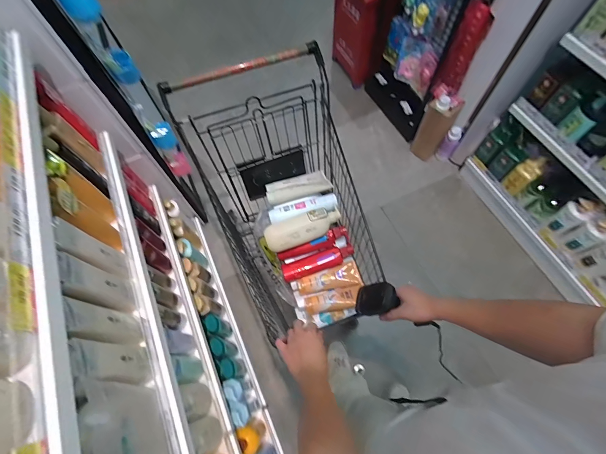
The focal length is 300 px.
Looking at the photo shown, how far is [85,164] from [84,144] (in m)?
0.077

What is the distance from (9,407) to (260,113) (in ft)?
2.572

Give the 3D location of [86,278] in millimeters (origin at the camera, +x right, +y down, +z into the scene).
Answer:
(-384, 91, 533)

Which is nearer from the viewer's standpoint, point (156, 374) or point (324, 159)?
point (156, 374)

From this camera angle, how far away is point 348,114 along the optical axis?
1.981 meters

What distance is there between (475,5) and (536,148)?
642 millimetres

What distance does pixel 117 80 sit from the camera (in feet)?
2.957

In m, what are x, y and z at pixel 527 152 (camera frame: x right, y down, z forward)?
(0.984, -0.326, 1.315)

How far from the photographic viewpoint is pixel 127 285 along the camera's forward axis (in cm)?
67.1

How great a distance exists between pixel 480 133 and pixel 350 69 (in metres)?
0.917

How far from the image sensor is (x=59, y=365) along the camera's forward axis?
0.380 metres

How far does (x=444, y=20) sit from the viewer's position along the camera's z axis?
4.548 feet

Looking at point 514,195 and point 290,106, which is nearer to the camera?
point 290,106

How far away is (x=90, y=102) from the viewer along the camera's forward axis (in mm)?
853

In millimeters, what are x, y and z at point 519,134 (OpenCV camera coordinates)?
(978, -419, 1358)

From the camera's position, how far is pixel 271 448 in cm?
108.3

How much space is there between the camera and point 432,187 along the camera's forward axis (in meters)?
1.711

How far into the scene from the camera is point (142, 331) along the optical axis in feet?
2.081

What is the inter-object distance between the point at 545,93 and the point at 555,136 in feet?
0.576

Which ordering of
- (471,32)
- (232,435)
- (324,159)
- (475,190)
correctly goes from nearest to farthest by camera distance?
(232,435) < (324,159) < (471,32) < (475,190)

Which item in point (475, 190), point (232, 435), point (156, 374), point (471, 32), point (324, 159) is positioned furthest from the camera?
point (475, 190)

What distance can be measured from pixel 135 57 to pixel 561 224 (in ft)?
8.873

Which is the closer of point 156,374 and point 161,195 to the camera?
point 156,374
